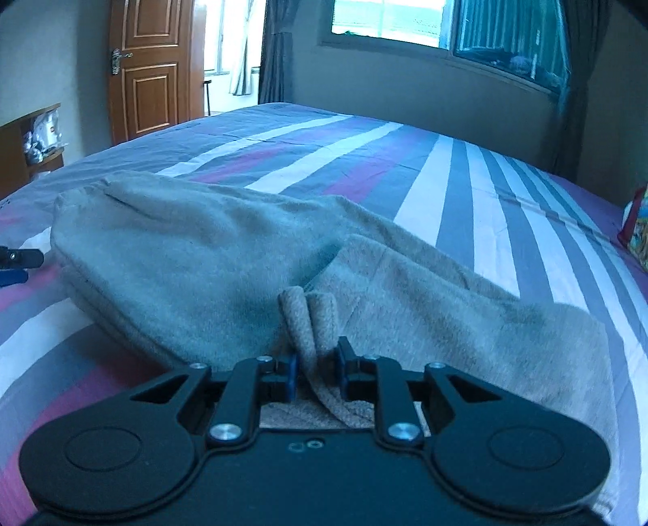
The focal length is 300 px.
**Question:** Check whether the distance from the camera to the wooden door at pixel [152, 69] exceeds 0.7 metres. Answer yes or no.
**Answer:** yes

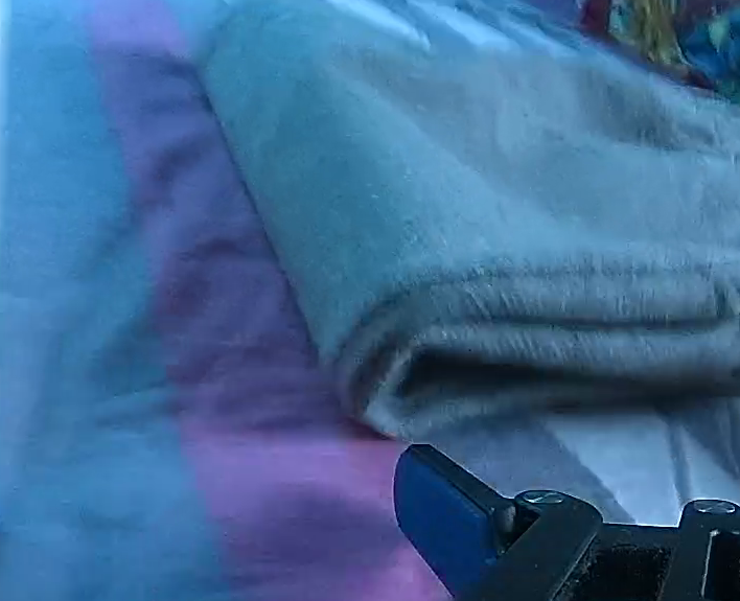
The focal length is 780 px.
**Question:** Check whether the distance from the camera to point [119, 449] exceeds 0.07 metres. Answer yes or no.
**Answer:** yes

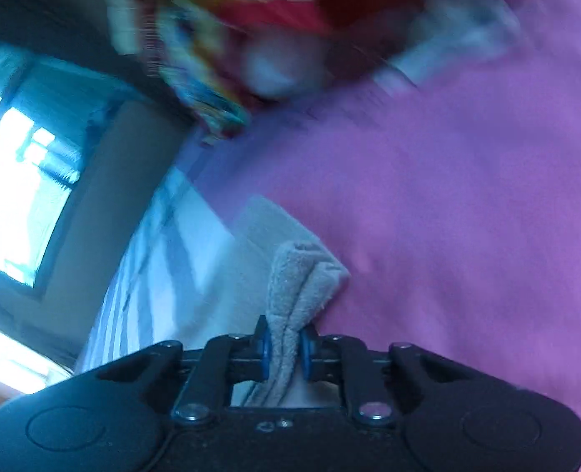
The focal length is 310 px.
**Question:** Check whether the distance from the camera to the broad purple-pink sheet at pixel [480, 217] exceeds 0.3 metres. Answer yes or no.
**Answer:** no

